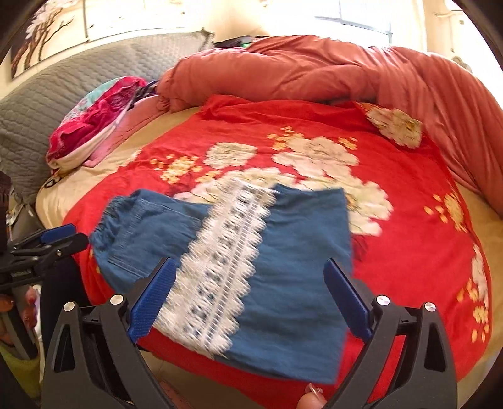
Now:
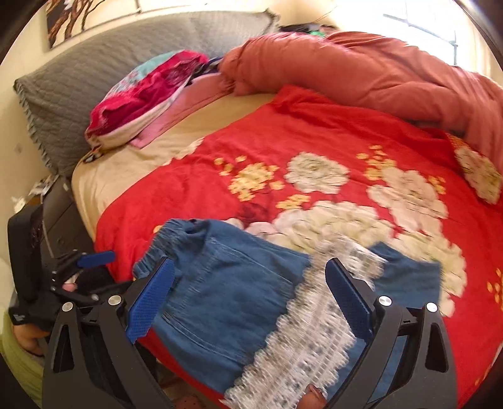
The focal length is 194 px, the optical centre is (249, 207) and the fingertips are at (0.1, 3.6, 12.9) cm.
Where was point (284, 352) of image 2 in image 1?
[194, 264]
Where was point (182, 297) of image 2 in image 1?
[120, 240]
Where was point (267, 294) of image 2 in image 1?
[182, 229]
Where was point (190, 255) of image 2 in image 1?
[127, 212]
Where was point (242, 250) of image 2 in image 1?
[163, 204]
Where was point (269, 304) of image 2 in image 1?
[184, 236]
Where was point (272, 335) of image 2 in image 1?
[185, 255]
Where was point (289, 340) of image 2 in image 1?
[196, 253]
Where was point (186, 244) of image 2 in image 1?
[124, 206]
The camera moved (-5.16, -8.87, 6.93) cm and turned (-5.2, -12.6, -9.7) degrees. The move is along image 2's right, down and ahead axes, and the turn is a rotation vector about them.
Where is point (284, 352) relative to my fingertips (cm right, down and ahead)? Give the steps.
Same point in image 1: (194, 264)
Lens distortion: too large to triangulate
Estimated depth ≈ 12.7 cm
Right of the camera ≈ 3.0 cm
Down from the camera ≈ 12.2 cm
From the fingertips = (right, down, depth) − fingertips = (3.0, 12.2, 12.7) − (0.1, 3.6, 12.9) = (2.9, 8.6, -0.2) cm
Between the fingers? no
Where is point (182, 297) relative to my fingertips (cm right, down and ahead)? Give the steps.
Same point in image 1: (120, 240)
Lens distortion: too large to triangulate
Estimated depth ≈ 16.4 cm
Right of the camera ≈ -6.5 cm
Down from the camera ≈ 8.7 cm
From the fingertips = (right, down, depth) − fingertips = (-6.5, 8.7, 16.4) − (0.1, 3.6, 12.9) = (-6.6, 5.1, 3.5) cm
Between the fingers? no
